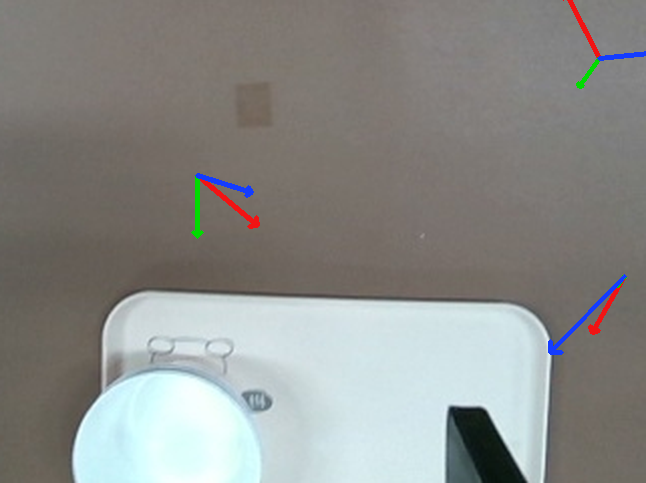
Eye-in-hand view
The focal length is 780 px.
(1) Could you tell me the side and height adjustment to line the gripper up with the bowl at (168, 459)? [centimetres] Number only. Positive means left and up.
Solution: 5.9, -19.6
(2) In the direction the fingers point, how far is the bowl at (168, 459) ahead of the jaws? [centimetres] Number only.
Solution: 35.4
